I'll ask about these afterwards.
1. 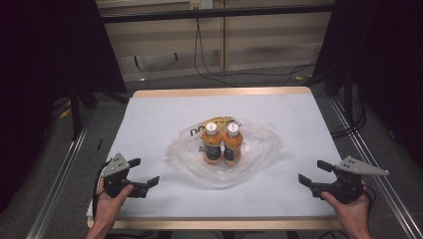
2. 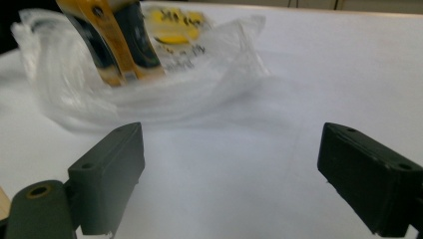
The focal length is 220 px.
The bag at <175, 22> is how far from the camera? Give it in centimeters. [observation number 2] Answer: 36.0 cm
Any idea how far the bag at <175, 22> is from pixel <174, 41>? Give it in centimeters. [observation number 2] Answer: 3.9 cm
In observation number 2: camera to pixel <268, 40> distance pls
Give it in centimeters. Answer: 35.4 cm
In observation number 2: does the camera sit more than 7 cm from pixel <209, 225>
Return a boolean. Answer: True
